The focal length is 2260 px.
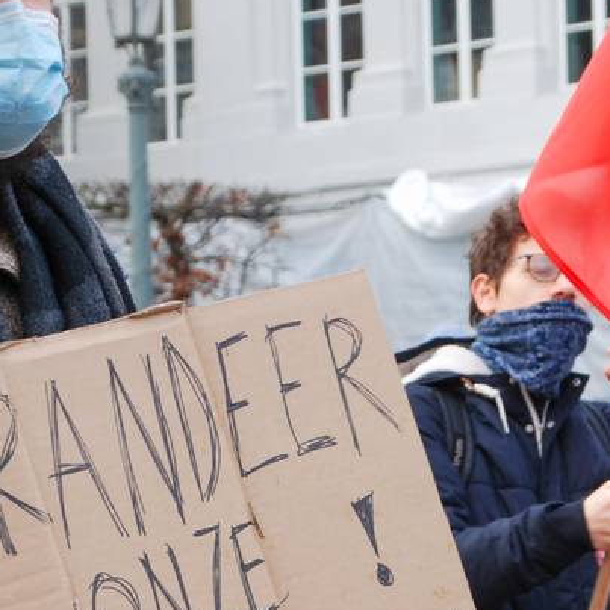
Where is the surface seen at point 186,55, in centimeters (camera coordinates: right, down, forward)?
(-132, -279, 2539)

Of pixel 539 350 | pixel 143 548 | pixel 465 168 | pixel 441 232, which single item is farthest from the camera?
pixel 465 168

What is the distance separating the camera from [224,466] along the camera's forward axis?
2.24 m

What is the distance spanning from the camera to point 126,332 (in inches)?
87.0

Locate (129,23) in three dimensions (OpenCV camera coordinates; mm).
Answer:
(-1035, -1661, 13429)

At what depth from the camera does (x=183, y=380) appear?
7.33 feet

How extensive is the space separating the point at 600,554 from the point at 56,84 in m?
2.04

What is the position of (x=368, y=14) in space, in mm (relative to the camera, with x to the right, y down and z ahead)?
(655, -2985, 23260)

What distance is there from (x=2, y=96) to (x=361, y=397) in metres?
0.48

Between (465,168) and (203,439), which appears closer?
(203,439)

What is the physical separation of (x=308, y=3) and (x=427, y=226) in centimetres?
606

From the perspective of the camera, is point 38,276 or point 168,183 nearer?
point 38,276

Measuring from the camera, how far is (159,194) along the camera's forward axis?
68.0 feet

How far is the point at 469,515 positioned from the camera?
3982 millimetres

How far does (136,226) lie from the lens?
1320 cm

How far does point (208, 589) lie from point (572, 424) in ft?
6.68

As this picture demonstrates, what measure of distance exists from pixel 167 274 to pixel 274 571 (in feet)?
59.6

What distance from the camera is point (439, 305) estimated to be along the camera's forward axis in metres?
18.7

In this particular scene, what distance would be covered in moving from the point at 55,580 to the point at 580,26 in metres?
20.2

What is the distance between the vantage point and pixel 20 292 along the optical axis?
236 centimetres

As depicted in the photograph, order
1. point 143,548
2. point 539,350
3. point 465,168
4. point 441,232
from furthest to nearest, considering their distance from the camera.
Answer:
point 465,168 > point 441,232 > point 539,350 > point 143,548

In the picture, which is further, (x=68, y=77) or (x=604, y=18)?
(x=604, y=18)

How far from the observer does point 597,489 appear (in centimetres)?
399
